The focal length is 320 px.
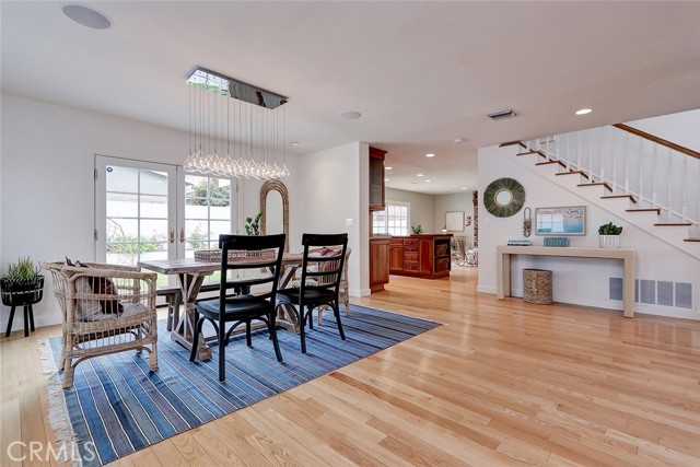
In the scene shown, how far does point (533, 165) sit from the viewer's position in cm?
490

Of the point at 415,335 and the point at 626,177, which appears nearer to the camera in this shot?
the point at 415,335

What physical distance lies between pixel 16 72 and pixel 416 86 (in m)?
3.64

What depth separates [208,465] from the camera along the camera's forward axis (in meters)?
1.43

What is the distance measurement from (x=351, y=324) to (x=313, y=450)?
2068 millimetres

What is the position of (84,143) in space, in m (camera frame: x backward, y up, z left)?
(-3.79, 1.08, 3.18)

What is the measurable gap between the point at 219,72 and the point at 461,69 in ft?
7.00

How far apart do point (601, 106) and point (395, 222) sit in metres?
7.89

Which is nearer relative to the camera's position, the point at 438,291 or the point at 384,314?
the point at 384,314

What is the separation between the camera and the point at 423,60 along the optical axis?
8.57 ft

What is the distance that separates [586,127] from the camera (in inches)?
168

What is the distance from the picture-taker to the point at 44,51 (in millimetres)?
2480

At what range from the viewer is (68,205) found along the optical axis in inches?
145

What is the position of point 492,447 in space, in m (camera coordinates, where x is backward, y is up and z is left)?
(-1.54, -1.05, -0.70)

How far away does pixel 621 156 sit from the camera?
15.3ft

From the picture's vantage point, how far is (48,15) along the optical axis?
6.73ft

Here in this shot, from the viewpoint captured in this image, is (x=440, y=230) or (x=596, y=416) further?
(x=440, y=230)

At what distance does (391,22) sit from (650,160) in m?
4.59

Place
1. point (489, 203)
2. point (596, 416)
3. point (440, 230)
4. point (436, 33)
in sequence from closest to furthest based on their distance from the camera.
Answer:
point (596, 416) < point (436, 33) < point (489, 203) < point (440, 230)

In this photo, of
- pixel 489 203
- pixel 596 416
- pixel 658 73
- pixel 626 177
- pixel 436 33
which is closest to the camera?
pixel 596 416

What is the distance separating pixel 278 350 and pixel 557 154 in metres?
4.95

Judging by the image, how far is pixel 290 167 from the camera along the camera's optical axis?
19.4ft

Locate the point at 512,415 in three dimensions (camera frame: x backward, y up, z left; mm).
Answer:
(-1815, -1044, -934)
